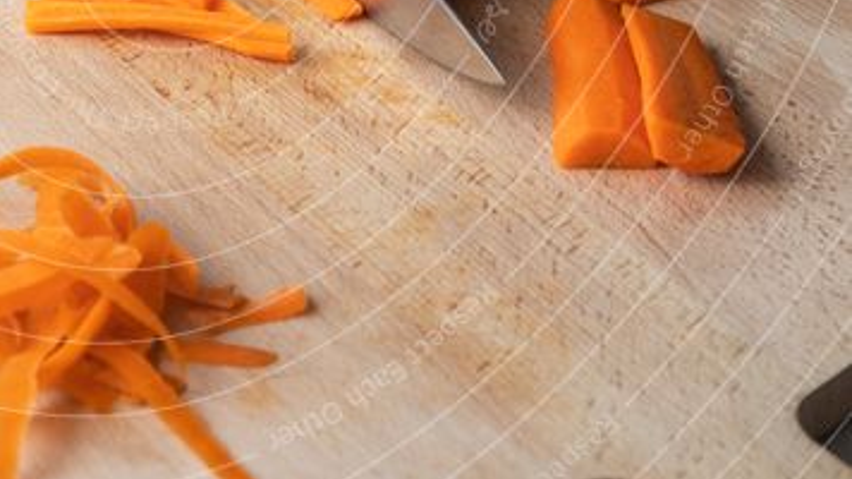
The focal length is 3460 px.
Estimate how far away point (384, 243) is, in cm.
91.1
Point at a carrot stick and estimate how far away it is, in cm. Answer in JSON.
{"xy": [159, 25], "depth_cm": 99.4}
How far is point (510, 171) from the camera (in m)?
0.943
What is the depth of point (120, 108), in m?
0.964
